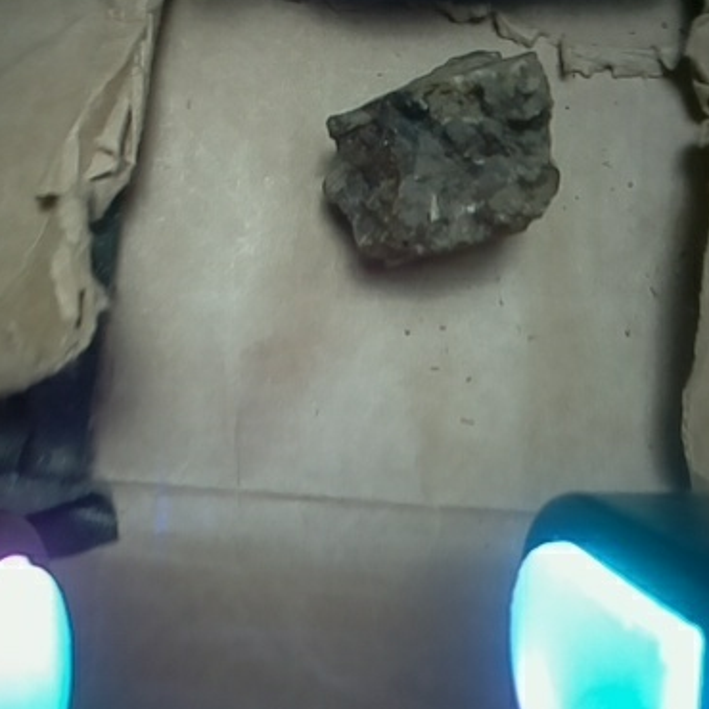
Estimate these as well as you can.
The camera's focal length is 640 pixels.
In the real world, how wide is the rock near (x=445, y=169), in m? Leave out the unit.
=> 0.036
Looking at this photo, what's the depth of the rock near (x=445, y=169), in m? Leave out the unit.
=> 0.094
